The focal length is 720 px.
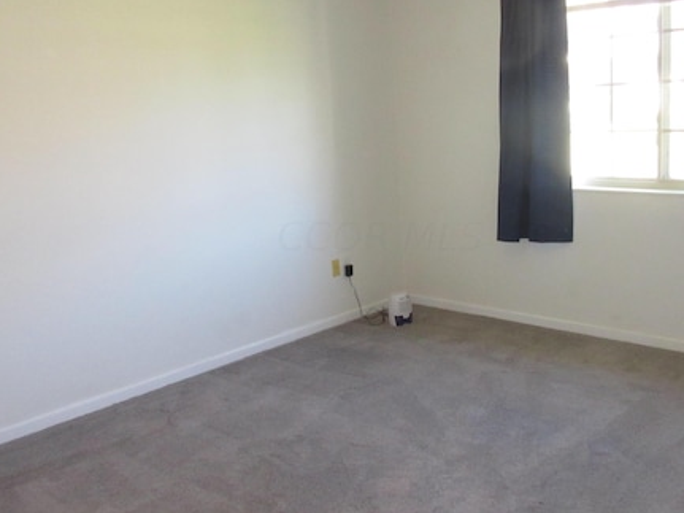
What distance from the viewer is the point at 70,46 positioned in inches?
133

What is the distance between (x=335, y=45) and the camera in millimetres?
4552

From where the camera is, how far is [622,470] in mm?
2694

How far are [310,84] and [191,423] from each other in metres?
2.16

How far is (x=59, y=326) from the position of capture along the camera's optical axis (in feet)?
11.4

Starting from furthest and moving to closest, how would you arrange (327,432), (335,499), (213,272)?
(213,272)
(327,432)
(335,499)

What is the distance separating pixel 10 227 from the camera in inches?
129

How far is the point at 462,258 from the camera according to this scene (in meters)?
4.82

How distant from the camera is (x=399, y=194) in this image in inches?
200

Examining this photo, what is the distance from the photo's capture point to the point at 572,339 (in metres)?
4.19

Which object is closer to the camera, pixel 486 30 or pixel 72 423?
pixel 72 423

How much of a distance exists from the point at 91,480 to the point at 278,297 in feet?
5.59

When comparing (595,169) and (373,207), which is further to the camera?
(373,207)

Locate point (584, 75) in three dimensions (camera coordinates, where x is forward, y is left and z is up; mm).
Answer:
(4105, -1416, 1055)

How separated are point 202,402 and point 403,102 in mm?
2448

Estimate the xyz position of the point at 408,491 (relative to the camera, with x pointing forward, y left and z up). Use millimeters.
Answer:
(2674, -247, -865)

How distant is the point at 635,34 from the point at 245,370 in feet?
9.31

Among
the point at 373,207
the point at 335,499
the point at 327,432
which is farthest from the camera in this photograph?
the point at 373,207

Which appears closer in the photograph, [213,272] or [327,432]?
[327,432]

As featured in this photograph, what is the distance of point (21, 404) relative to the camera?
339cm

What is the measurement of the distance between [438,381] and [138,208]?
1762mm

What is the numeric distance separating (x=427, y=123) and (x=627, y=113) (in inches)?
52.4

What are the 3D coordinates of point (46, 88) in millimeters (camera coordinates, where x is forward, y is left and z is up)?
(3318, 1335, 764)
